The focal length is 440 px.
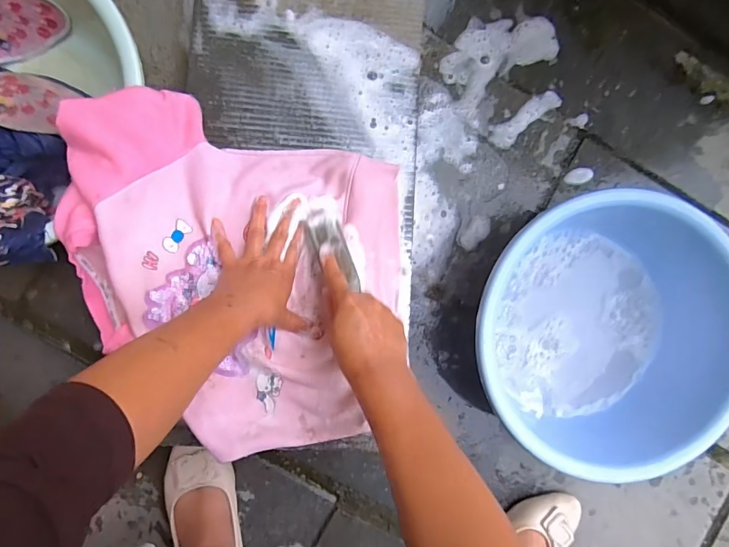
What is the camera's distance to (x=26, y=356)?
59.1 centimetres

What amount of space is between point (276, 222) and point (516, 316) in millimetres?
366

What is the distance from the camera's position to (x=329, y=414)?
518 mm

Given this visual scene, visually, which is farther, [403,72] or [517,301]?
[517,301]

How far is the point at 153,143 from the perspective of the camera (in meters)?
0.484

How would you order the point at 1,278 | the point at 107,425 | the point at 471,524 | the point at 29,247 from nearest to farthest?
the point at 107,425 < the point at 471,524 < the point at 29,247 < the point at 1,278

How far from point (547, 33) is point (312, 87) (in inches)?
14.67

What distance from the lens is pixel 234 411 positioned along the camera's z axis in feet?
1.613

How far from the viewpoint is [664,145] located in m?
0.702

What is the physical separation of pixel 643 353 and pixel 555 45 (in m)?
0.473

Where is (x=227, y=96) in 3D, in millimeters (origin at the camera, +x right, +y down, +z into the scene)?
(-177, -226, 548)

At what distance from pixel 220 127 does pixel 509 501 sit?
0.667 m

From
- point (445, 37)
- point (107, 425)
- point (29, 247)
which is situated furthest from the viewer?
point (445, 37)

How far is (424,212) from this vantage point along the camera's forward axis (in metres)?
0.640

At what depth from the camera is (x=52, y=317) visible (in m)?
0.580

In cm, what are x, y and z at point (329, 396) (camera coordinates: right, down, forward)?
(-4.4, 14.7, 52.1)

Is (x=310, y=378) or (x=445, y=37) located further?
(x=445, y=37)

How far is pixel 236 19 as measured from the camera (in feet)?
1.843

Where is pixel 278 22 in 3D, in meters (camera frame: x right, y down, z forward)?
(-0.114, -0.331, 0.570)

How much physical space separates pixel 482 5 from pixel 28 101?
624 mm

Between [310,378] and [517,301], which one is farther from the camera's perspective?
[517,301]

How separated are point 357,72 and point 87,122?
1.081 ft

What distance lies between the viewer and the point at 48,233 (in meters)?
0.461
